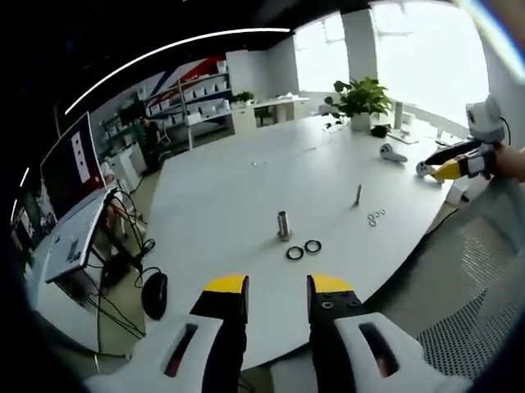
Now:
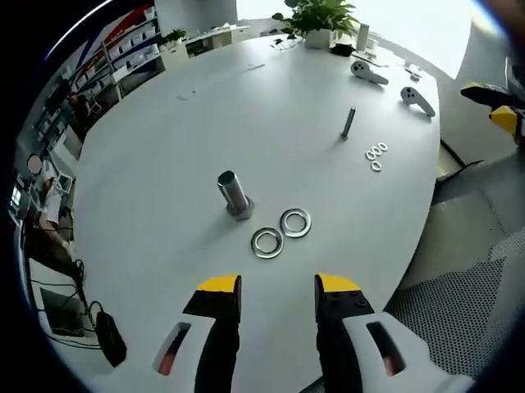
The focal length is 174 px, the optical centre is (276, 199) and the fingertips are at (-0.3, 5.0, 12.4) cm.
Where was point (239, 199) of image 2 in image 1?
[285, 227]
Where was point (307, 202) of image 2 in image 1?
[323, 237]
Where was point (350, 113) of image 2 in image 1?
[358, 189]
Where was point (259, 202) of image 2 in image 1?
[296, 234]
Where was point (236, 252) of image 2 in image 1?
[277, 257]
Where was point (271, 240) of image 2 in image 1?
[298, 253]
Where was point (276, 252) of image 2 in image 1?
[299, 259]
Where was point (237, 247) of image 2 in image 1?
[278, 254]
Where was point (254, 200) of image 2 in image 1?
[293, 231]
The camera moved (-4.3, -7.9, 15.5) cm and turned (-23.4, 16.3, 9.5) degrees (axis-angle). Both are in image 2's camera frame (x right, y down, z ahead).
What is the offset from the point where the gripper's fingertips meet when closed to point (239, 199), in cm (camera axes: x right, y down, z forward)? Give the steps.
In image 1: (285, 227)
Lens distortion: small
With the camera's turn undone = (285, 227) rotated by (23.4, -16.3, -9.5) degrees = (233, 157)
Disparity in y = 157 - 199 = -42 px
Pixels from centre = 157 - 199 = -42 px
Depth = (focal length * move down - pixels from centre * move ahead) / disparity = (174 * (-7.9) - (-42) * 15.5) / (-42) = (-1374.6 - (-651)) / (-42) = -723.6 / (-42) = 17.2 cm
Right of the camera = (x - centre x) * depth / focal length = (239 - 276) * 17.2 / 174 = -3.7 cm
Down from the camera = (y - centre y) * depth / focal length = (199 - 199) * 17.2 / 174 = 0.0 cm
Offset = (right, down, depth) - fingertips = (-3.7, 0.0, 17.2) - (-0.3, 5.0, 12.4) = (-3.4, -5.0, 4.8) cm
Between the fingers? no
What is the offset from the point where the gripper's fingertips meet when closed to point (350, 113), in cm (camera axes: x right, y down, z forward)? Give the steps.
In image 1: (358, 189)
Lens distortion: large, but it mostly cancels out here
With the camera's turn undone = (358, 189) rotated by (23.4, -16.3, -9.5) degrees = (300, 105)
Disparity in x = 300 - 350 = -50 px
Pixels from centre = 300 - 276 = 24 px
Depth = (focal length * move right - pixels from centre * move ahead) / disparity = (174 * (-4.3) - 24 * 15.5) / (-50) = (-748.2 - 372) / (-50) = -1120.2 / (-50) = 22.4 cm
Right of the camera ~ 11.3 cm
Down from the camera ~ -13.1 cm
Offset = (right, down, depth) - fingertips = (11.3, -13.1, 22.4) - (-0.3, 5.0, 12.4) = (11.6, -18.1, 10.0) cm
Between the fingers? no
